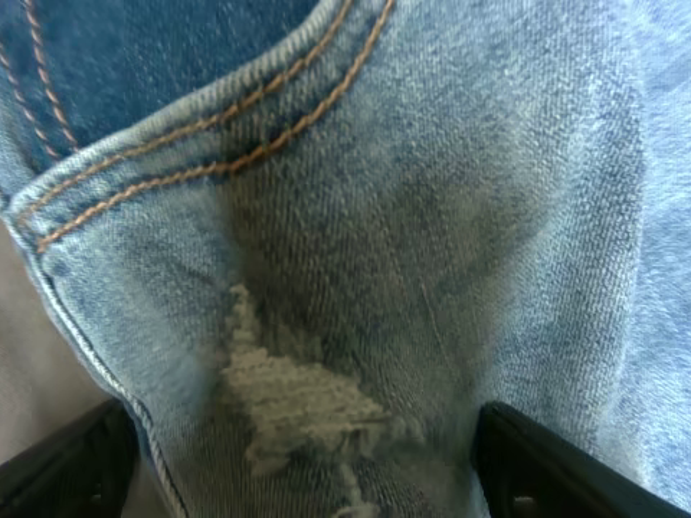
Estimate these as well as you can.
alignment offset from the tool axis to the denim seen at (425,225) ... right by 2.5 centimeters; up by 3.8 centimeters
fingers to the denim seen at (425,225) forward along the gripper's pointing direction ... 1.7 centimeters
